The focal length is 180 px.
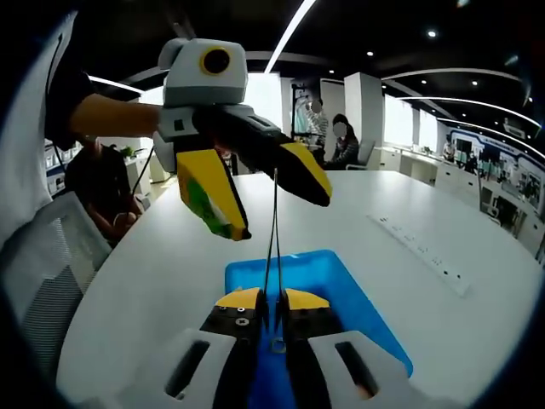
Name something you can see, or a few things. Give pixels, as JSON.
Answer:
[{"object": "tweezers", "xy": [272, 234]}]

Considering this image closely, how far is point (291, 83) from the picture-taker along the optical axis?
5.458ft

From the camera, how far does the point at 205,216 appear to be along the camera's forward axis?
9.1cm

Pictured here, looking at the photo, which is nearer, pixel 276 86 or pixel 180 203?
pixel 180 203

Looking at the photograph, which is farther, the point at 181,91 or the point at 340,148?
the point at 340,148

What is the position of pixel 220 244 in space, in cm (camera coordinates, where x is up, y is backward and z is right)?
(-6.2, -30.0, -9.3)

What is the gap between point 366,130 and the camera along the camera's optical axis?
3.452 meters

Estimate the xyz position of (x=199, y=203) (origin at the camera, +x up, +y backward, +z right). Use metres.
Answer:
(0.003, -0.089, -0.039)

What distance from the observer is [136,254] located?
0.833 ft

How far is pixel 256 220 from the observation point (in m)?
0.378

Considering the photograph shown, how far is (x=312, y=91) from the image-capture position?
1522mm

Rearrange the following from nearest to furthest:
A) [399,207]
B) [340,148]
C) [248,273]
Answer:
1. [248,273]
2. [399,207]
3. [340,148]

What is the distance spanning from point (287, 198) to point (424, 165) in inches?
123.33

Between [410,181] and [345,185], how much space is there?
443mm

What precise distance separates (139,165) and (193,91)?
3383 millimetres

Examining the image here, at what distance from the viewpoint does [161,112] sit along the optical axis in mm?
111

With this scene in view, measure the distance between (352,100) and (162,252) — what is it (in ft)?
15.188

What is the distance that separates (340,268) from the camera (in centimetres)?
17.3
